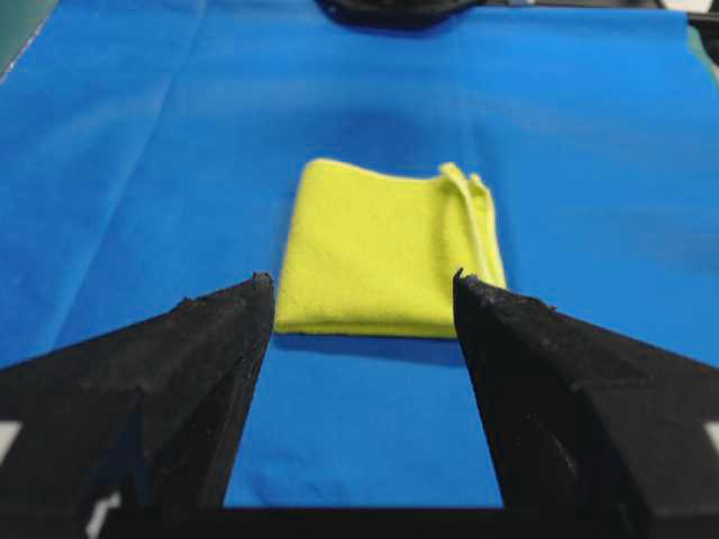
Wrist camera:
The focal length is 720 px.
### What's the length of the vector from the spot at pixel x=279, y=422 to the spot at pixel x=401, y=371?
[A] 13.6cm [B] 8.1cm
B

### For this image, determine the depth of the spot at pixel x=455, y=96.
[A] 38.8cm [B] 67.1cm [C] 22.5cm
B

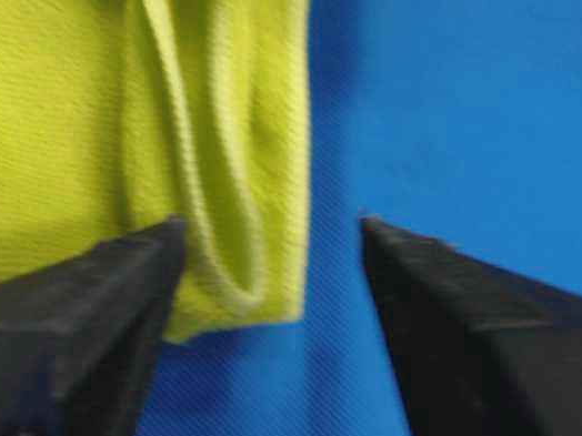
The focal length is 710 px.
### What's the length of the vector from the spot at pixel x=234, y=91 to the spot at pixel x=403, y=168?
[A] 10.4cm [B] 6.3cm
B

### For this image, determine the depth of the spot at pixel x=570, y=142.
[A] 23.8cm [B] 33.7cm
A

